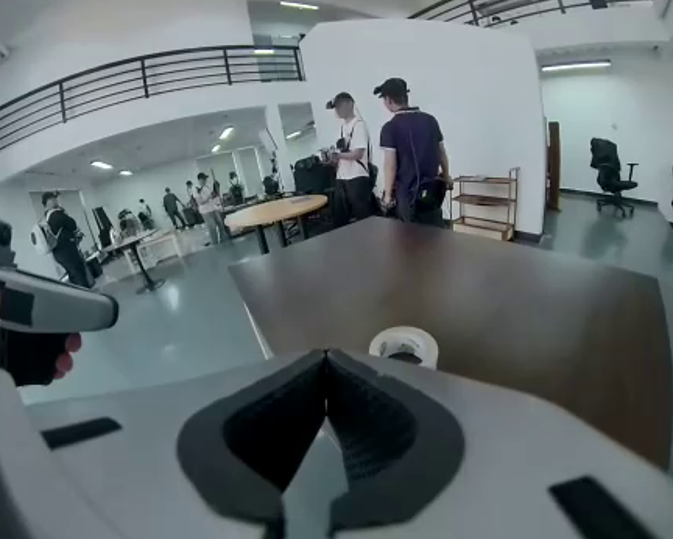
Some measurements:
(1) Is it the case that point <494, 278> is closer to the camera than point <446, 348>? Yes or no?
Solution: No
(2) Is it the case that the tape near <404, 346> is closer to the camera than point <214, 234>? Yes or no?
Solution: Yes
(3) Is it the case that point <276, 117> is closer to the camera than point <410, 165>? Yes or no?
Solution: No
